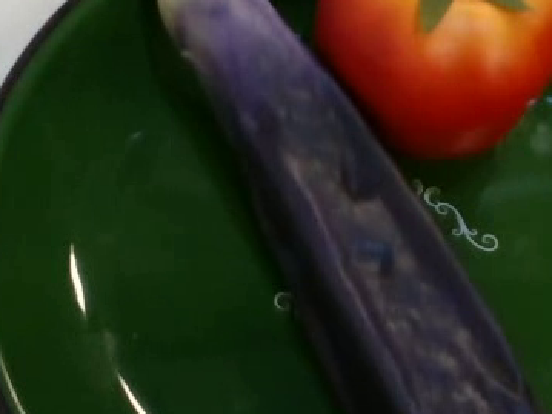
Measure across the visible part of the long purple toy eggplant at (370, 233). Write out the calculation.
Actual size: about 4.2 cm
Opposite edges: (284, 275), (423, 209)
Size in pixels = sqrt((423 - 284)^2 + (275 - 209)^2) = 154 px
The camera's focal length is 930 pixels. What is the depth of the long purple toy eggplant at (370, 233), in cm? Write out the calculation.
Depth = focal length * actual size / size in pixels = 930 * 4.2 / 154 = 25.4 cm
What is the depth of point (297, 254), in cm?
24.7
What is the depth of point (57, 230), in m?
0.263
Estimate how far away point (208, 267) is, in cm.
27.5
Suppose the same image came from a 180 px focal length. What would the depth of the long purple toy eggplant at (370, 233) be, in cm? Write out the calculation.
Depth = focal length * actual size / size in pixels = 180 * 4.2 / 154 = 4.9 cm
